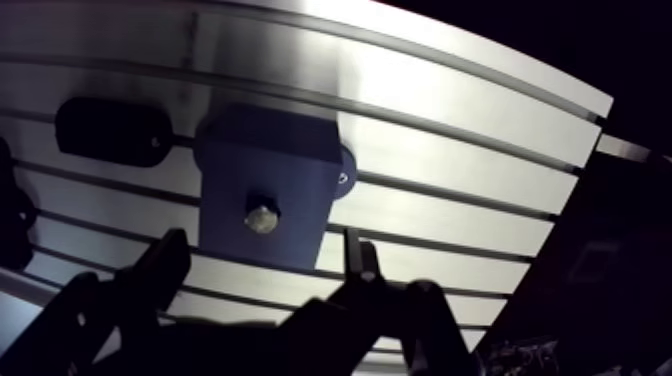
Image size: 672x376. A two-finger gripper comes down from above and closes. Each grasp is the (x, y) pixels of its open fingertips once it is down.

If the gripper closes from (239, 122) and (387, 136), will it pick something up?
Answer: No

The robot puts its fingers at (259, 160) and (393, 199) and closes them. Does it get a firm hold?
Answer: No

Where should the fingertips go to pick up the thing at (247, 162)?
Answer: [[196, 178], [339, 205]]

